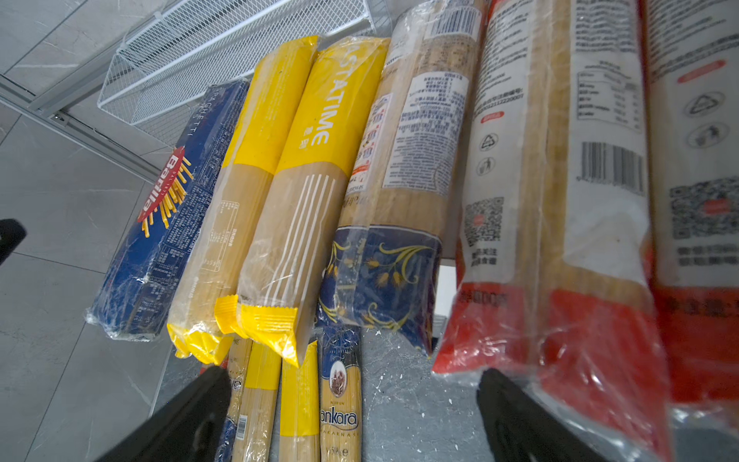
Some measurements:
### camera to point (428, 102) distance pls
(Unit: cm)
about 17.2 centimetres

### How far apart, point to point, are point (639, 89) and point (482, 443), in cm?
about 45.0 centimetres

### Point (340, 61) or point (482, 443), farther from camera?
point (482, 443)

### I need to know if point (509, 32) is closer than 9 centimetres to the camera.
no

### what is distance of point (588, 82) to the camera
(Unit: cm)
about 13.0 centimetres

### Say the depth of point (331, 246). (Unit: cm)
about 17.9 centimetres

